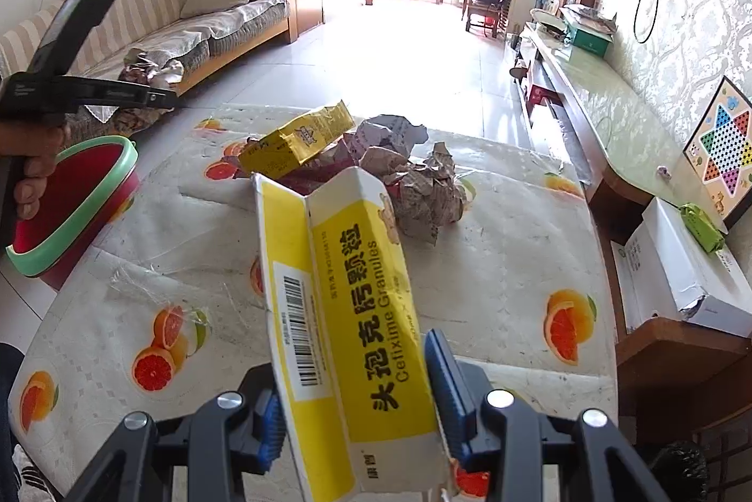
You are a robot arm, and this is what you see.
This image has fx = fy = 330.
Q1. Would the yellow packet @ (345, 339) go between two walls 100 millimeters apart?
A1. yes

